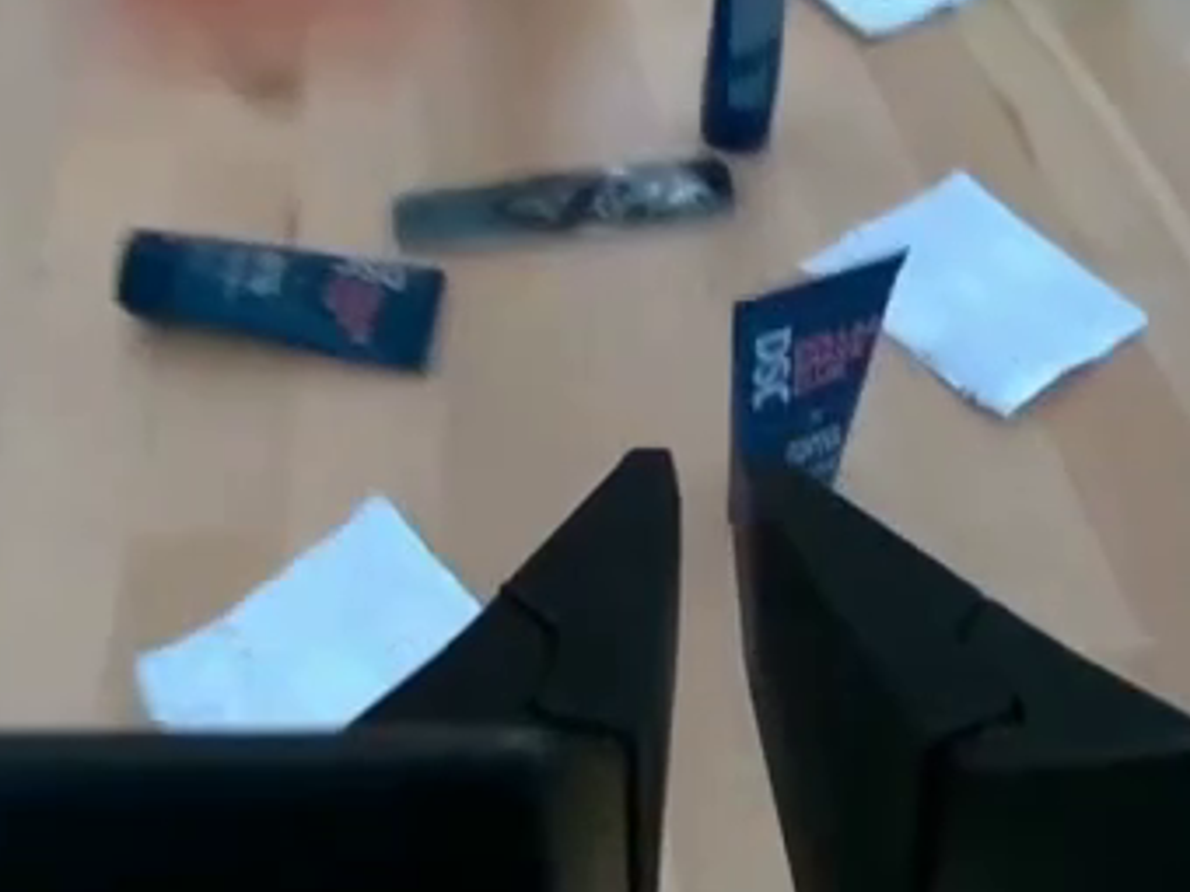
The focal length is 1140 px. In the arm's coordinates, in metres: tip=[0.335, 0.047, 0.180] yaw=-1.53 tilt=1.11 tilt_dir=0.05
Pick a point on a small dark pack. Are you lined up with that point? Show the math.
Small dark pack: at (810, 400)
Where the gripper would land, going straight down: below the image
Gap right in the image ≈ 0.037 m
Gap up in the image ≈ 0.119 m
Image right, in the arm's axes = (cos(yaw), sin(yaw)) = (cos(-1.53), sin(-1.53)) = (0.041, -0.999)
Image up, in the arm's axes = (-sin(yaw), cos(yaw)) = (0.999, 0.041)
Move = gap right * image right + gap up * image up = 0.037 * (0.041, -0.999) + 0.119 * (0.999, 0.041) = (0.120, -0.032) m
New position = tip + move = (0.335, 0.047) + (0.120, -0.032) = (0.455, 0.015) m
Length of the move = sqrt(0.120^2 + (-0.032)^2) = 0.124 m
Lined up (within 0.02 m)? 0.124 >= 0.02, so no
